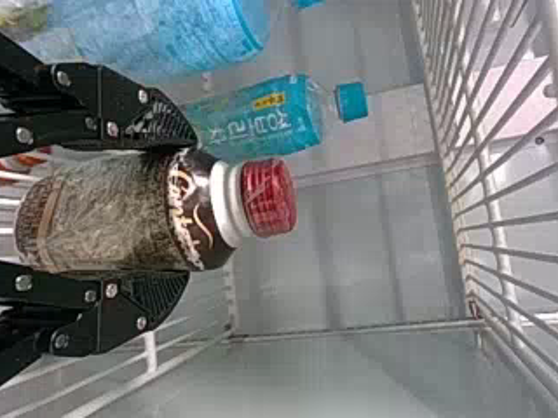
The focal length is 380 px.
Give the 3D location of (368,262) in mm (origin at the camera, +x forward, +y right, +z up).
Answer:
(446, 108, -64)

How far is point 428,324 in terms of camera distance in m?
0.390

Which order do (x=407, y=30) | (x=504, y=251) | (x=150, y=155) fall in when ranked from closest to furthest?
(x=150, y=155), (x=504, y=251), (x=407, y=30)

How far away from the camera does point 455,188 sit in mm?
400

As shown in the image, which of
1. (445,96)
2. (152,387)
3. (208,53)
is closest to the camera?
(208,53)

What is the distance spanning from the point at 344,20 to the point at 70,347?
0.482 metres

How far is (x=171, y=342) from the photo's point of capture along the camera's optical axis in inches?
13.90

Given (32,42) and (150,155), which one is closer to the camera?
(150,155)

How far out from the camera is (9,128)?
10.5cm

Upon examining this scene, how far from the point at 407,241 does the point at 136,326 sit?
0.351 m

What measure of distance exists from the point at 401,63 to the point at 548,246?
272 mm

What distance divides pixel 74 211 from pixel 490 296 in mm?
353

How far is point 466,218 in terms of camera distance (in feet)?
1.315

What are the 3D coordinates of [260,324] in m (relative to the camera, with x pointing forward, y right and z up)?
(0.477, -0.022, -0.145)

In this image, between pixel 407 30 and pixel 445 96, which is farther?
pixel 407 30

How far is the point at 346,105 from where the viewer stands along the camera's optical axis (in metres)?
0.308

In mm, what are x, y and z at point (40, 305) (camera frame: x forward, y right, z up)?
(117, -70, -29)

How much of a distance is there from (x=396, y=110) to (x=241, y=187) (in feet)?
1.051

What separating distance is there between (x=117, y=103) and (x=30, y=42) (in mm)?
103

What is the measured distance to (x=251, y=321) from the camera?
480mm

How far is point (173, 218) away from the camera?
165 millimetres

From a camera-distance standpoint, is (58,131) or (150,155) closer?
(58,131)

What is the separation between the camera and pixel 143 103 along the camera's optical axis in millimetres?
155
